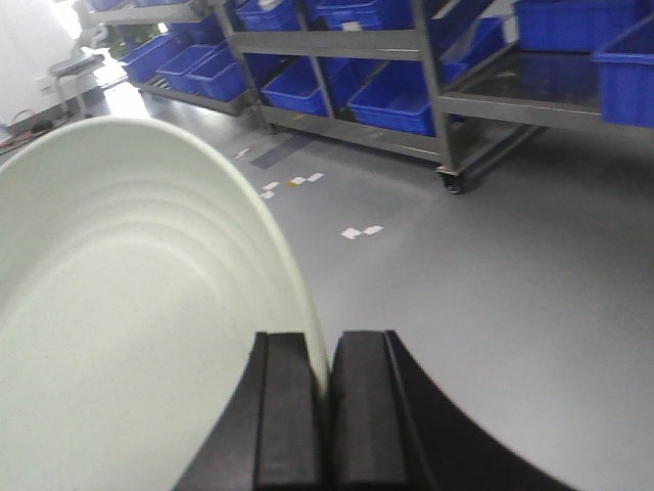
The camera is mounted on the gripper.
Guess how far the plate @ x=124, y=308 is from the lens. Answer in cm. About 19.4 cm.
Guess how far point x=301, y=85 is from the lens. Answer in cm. About 267.7 cm.
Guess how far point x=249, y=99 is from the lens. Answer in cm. About 286.8 cm.
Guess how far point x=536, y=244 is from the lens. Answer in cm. About 152.7 cm.
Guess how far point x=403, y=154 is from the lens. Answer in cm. About 223.8 cm.
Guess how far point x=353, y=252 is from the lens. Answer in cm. About 176.8 cm.
